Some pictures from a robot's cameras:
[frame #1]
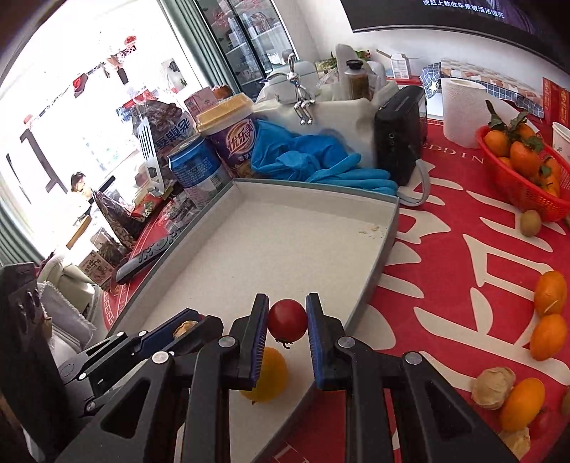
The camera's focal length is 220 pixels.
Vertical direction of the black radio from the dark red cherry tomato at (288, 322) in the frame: up
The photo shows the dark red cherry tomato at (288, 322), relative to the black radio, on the left.
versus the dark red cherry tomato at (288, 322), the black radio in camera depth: farther
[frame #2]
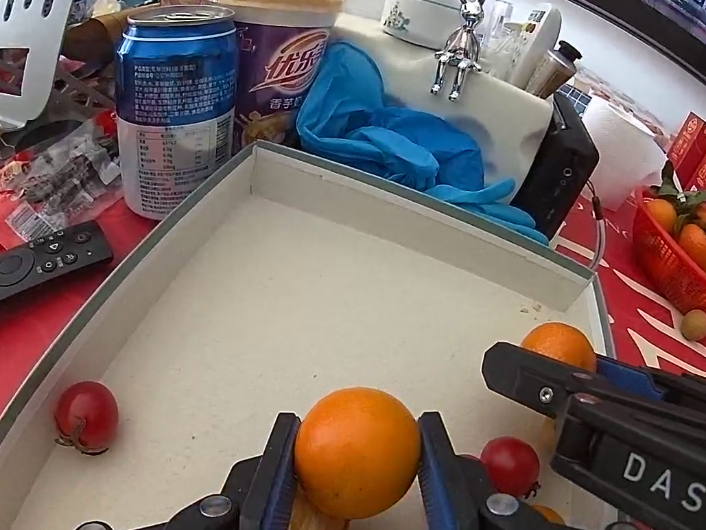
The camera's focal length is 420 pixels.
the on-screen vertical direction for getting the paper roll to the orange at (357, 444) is down
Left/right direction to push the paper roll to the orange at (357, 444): left.
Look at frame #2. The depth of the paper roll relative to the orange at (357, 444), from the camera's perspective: farther.
